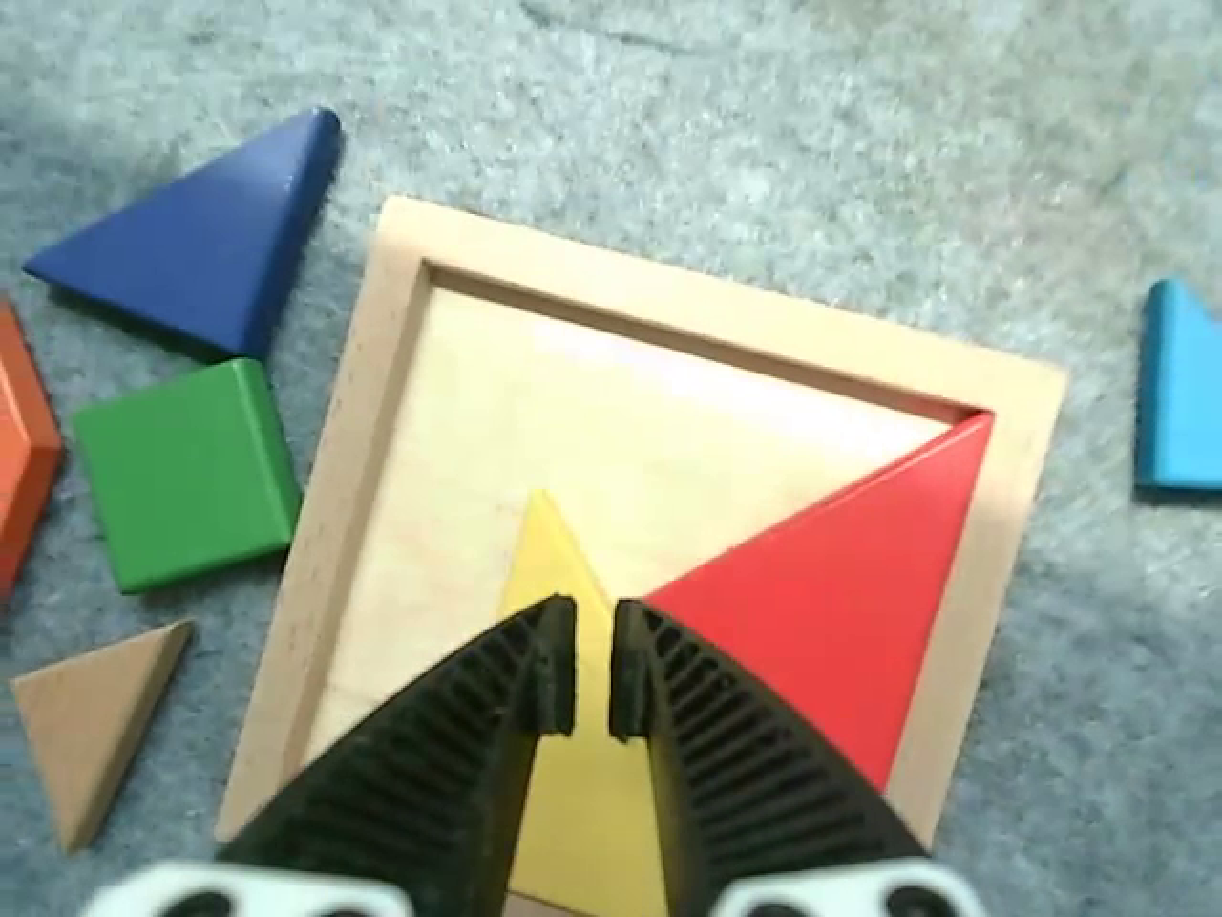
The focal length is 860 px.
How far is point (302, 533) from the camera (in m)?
0.15
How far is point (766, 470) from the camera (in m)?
0.15
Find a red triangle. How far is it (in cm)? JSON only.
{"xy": [825, 602], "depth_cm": 14.7}
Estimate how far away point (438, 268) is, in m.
0.15
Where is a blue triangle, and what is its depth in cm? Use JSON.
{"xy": [197, 258], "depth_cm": 15.7}
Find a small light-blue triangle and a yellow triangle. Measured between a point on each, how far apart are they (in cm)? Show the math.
Small light-blue triangle: at (1180, 344), depth ≈ 14.3 cm
Yellow triangle: at (587, 858), depth ≈ 15.2 cm
Offset across the image ≈ 13.3 cm
Depth offset = 15.2 - 14.3 = 0.9 cm
Distance = sqrt(offset across the image^2 + depth offset^2) = sqrt(13.3^2 + 0.9^2) = 13.3 cm
